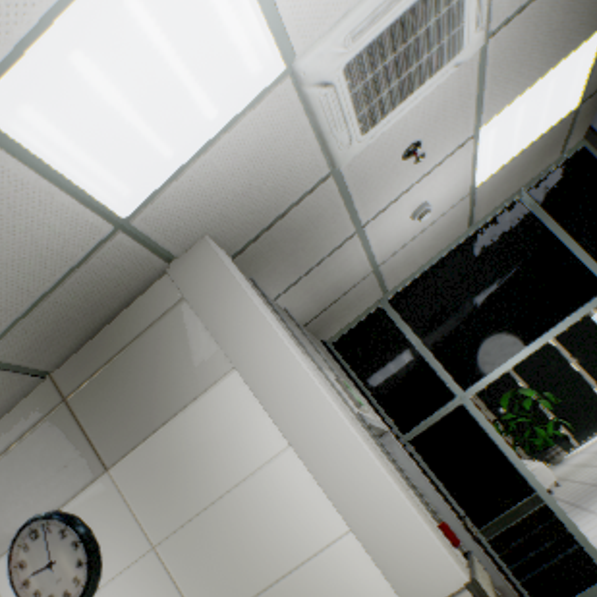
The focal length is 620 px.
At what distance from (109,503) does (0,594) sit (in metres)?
0.90

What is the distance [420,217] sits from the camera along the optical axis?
5.13 meters

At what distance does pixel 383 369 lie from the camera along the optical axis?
633 cm

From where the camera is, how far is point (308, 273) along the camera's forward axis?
187 inches

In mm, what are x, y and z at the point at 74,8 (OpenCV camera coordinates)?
(-685, -852, 1936)

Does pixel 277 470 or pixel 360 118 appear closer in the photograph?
pixel 277 470

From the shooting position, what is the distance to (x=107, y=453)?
324 centimetres

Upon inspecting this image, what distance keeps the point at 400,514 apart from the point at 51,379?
2085 millimetres

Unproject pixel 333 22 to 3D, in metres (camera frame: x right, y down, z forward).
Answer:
(0.12, -1.10, 2.79)

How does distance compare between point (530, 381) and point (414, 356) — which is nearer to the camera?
point (414, 356)

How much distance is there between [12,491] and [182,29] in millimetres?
2617

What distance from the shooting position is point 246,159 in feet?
10.2

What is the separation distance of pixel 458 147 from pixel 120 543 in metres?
3.50

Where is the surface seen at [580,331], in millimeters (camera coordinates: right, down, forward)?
(7761, 1109, 18643)

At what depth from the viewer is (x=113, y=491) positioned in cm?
318

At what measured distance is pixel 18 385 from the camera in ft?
10.8

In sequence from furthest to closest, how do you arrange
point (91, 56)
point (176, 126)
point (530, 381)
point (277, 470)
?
point (530, 381) > point (277, 470) > point (176, 126) > point (91, 56)

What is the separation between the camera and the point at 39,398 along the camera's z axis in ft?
11.2

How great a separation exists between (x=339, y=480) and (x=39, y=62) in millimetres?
2110

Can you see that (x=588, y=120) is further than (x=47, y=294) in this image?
Yes

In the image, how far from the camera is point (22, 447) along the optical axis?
337 cm

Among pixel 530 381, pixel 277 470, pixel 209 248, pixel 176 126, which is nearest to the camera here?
pixel 176 126

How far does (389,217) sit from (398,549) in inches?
108
